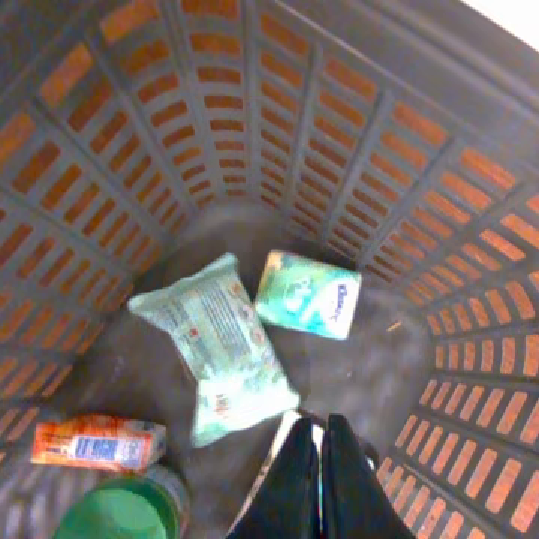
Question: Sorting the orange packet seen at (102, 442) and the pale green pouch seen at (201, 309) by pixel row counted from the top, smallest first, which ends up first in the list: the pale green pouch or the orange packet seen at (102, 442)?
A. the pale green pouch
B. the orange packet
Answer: A

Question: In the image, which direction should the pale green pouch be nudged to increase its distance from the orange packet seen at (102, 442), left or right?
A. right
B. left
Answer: A

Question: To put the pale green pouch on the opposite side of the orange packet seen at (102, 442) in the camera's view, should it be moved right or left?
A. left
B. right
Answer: A

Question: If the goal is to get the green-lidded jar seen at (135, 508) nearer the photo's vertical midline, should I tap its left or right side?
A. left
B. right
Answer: A

